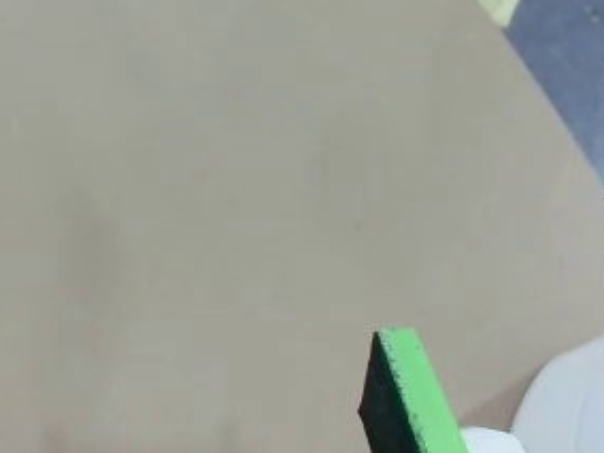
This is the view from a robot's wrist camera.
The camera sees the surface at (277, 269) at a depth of 51.1 cm.
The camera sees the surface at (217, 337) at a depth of 48.8 cm.
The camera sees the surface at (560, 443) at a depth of 43.2 cm.
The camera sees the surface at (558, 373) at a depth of 48.8 cm.
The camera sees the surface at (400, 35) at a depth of 59.5 cm.
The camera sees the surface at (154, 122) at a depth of 52.4 cm.
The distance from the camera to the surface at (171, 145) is 52.2 cm.
